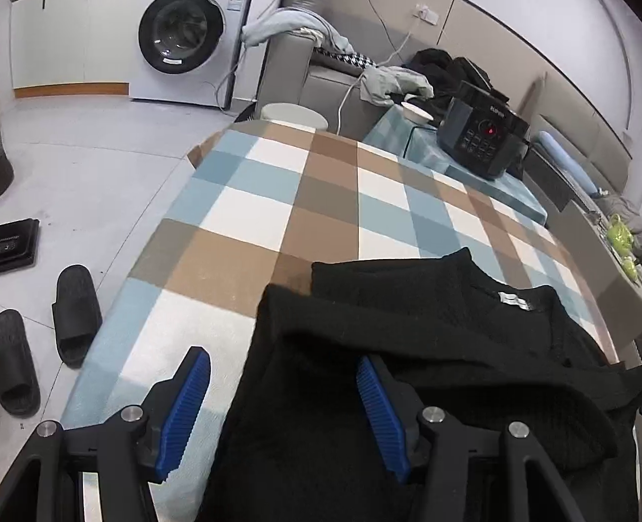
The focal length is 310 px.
> What's the depth of the spot at pixel [73, 291] in this frame? Reply in plain English.
About 62.0 cm.
> distance camera the spot at pixel [24, 302]
Reply in plain English.
Depth: 57.1 cm.
> Find the depth of the spot at pixel [90, 409]. Reply in plain English.
Its depth is about 12.5 cm.
> How far does the spot at pixel [91, 52] lie from the point of view of this shot? Reply in plain English.
Around 127.3 cm.
> Assess if the spot at pixel [318, 52] is at a larger distance from the camera than the spot at pixel [81, 328]. True or false?
true
> What's the range from the camera to the spot at pixel [287, 387]? Reply in plain English.
It's about 16.3 cm away.
